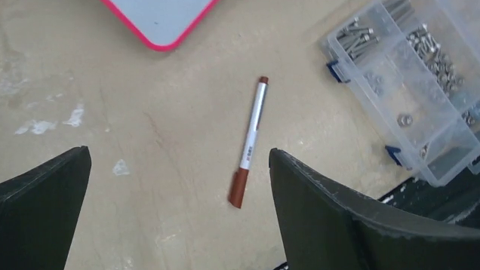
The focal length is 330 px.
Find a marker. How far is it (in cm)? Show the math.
Position in the image: (235, 198)
Endpoints: (234, 206), (262, 76)
Apparent size = sqrt((262 - 234)^2 + (206 - 76)^2) = 133 px
Real size: about 14.1 cm
Distance from the camera = focal length * real size / apparent size = 330 * 14.1 / 133 = 35.0 cm
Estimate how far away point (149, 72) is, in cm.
34.1
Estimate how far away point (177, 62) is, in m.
0.345
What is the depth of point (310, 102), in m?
0.361
